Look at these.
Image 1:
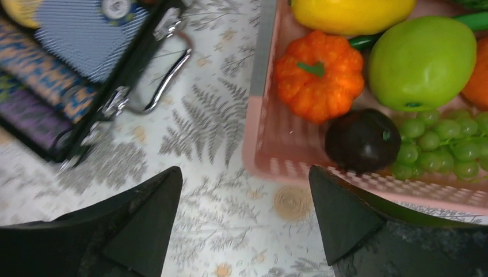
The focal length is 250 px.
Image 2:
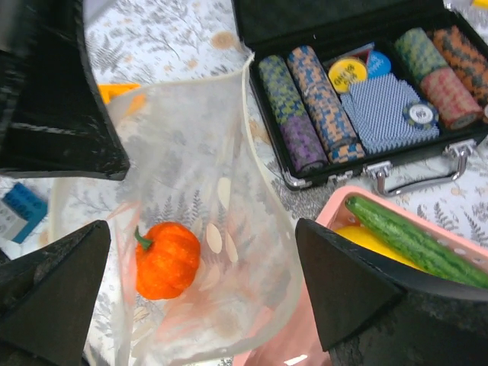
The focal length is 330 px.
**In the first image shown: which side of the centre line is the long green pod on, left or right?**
Right.

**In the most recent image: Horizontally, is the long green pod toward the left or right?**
Right.

